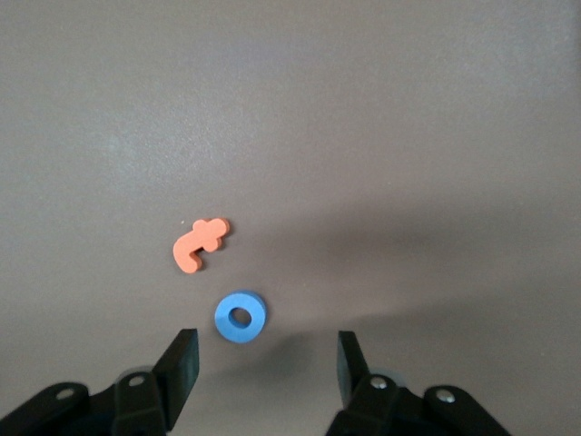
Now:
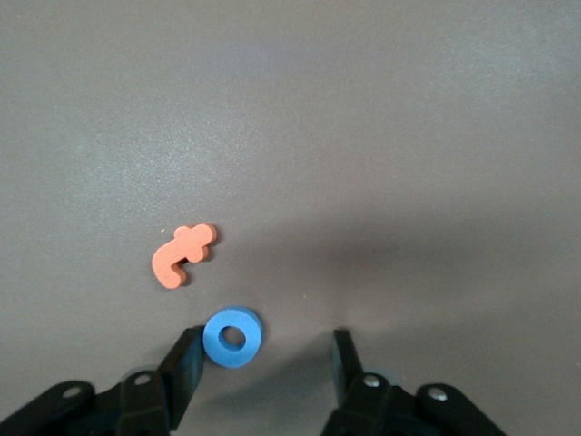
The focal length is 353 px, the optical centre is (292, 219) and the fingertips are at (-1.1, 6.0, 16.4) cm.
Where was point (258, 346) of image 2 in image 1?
[262, 325]
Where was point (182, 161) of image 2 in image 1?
[201, 161]
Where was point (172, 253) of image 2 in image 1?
[190, 243]
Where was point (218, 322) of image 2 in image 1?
[228, 304]
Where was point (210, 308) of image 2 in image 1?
[221, 290]
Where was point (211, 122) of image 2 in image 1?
[227, 128]
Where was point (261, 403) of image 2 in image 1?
[265, 373]
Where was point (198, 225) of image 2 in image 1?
[213, 219]
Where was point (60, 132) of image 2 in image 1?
[95, 132]
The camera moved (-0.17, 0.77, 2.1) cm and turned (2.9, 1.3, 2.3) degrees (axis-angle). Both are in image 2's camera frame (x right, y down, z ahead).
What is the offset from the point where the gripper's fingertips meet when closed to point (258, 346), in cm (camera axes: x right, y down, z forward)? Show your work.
Match in image 1: (262, 325)
Lens distortion: small
With the camera's turn undone = (262, 325) rotated by (-2.9, -1.3, -2.3) degrees = (258, 346)
Parallax in x = 258 − 258 = 0 px, too small to triangulate
Depth by eye ≈ 15.0 cm
Right of the camera = (x − centre x) × depth / focal length = (258 − 292) × 15.0 / 353 = -1.4 cm
Down from the camera = (y − centre y) × depth / focal length = (346 − 219) × 15.0 / 353 = 5.4 cm
From the fingertips = (right, down, depth) − fingertips = (-1.4, 5.4, 15.0) − (-1.1, 6.0, 16.4) = (-0.3, -0.6, -1.4) cm
Would the fingertips close on that exact spot? yes
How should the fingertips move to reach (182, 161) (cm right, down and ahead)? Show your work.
Match in image 1: (201, 161)
Lens distortion: small
With the camera's turn undone = (201, 161) rotated by (-2.9, -1.3, -2.3) degrees = (191, 183)
Parallax in y = 183 − 161 = 22 px
Pixels from centre = 183 − 219 = -36 px
Depth = (focal length × move down − pixels from centre × move ahead) / parallax = (353 × 0.77 − (-36) × 2.1) / 22 = (271.81 − (-75.6)) / 22 = 347.41 / 22 = 15.8 cm
Right of the camera = (x − centre x) × depth / focal length = (182 − 292) × 15.8 / 353 = -4.9 cm
Down from the camera = (y − centre y) × depth / focal length = (161 − 219) × 15.8 / 353 = -2.6 cm
From the fingertips = (right, down, depth) − fingertips = (-4.9, -2.6, 15.8) − (-1.1, 6.0, 16.4) = (-3.8, -8.6, -0.6) cm
Would the fingertips close on that exact spot? no
